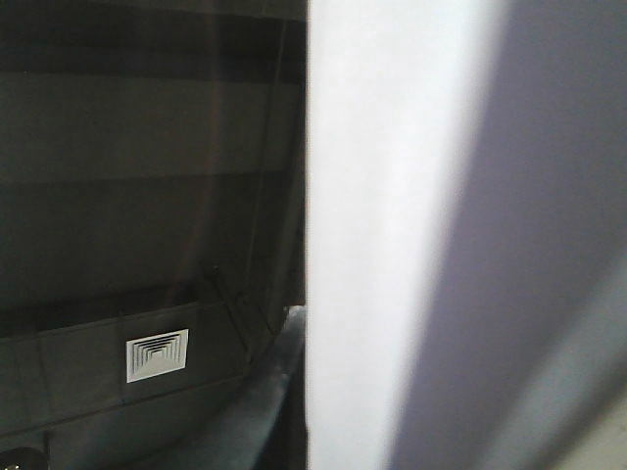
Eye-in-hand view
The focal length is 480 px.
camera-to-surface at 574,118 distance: 33 mm
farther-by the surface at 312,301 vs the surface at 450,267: 21 mm
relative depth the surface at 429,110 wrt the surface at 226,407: -39 mm
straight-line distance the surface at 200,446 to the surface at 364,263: 39 mm
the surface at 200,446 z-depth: 69 mm
